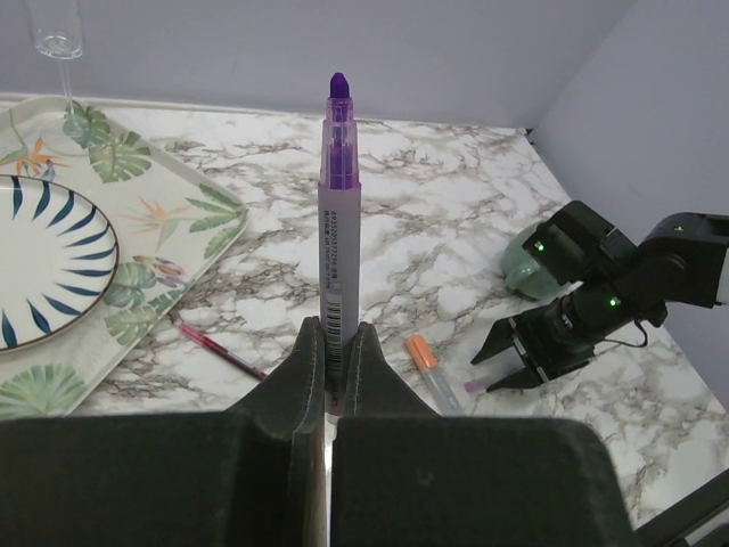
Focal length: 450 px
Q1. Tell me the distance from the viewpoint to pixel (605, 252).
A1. Approx. 409 millimetres.

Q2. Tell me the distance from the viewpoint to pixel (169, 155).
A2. Approx. 563 millimetres.

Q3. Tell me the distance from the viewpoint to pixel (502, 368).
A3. Approx. 579 millimetres.

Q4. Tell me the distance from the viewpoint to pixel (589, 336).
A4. Approx. 454 millimetres.

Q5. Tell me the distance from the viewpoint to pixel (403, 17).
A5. Approx. 662 millimetres.

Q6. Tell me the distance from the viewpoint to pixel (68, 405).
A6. Approx. 381 millimetres.

